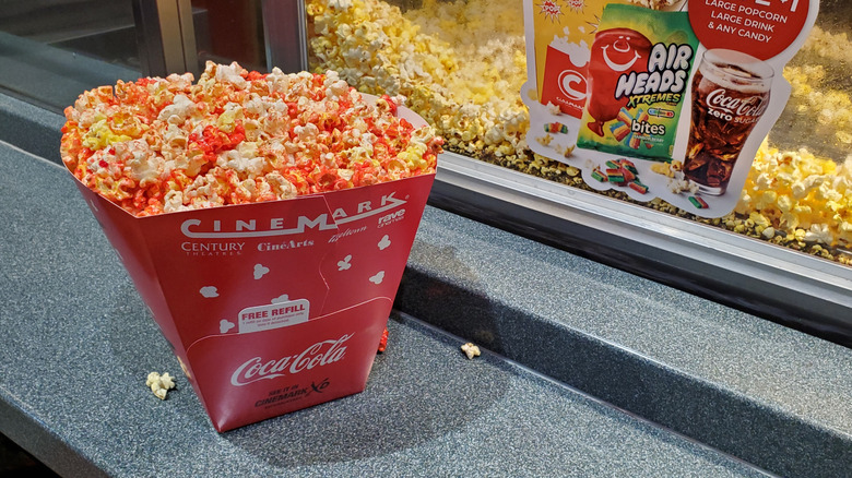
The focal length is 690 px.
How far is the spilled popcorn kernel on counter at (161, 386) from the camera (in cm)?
94.8
